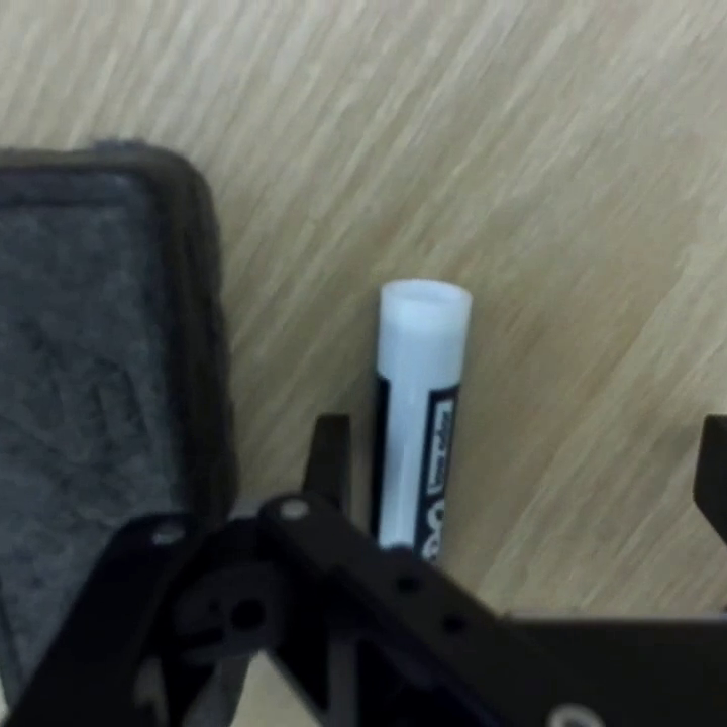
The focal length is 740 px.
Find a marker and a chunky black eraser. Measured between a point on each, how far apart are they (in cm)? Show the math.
Marker: at (423, 405), depth ≈ 14.9 cm
Chunky black eraser: at (46, 405), depth ≈ 13.0 cm
Difference across the image ≈ 6.7 cm
Depth difference = 14.9 - 13.0 = 1.9 cm
Total distance = √(difference across the image² + depth difference²) = √(6.7² + 1.9²) = 7.0 cm
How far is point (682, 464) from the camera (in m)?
0.174
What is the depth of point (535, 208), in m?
0.151
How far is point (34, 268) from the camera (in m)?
0.121
